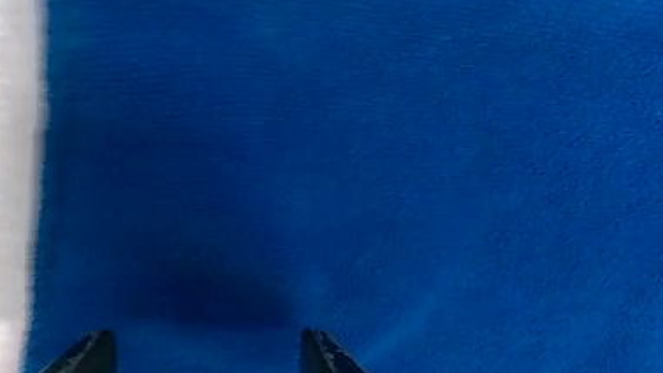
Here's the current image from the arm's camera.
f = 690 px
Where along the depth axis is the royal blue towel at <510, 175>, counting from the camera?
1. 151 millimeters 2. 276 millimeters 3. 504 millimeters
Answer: 1
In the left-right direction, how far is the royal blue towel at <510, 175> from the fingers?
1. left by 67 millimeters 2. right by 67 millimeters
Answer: 2
